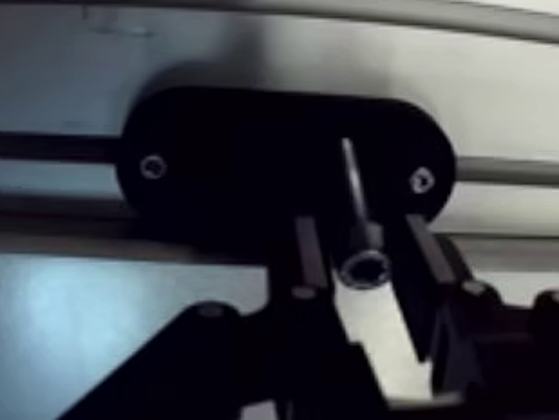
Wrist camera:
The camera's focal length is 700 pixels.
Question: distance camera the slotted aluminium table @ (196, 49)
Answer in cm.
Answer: 19.7 cm

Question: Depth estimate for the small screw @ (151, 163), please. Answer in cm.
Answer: 20.1 cm

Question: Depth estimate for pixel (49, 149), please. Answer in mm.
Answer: 208 mm

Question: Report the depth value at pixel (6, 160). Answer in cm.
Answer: 20.7 cm

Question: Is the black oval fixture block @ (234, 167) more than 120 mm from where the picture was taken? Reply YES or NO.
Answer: YES

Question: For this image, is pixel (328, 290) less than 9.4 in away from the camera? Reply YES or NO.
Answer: YES

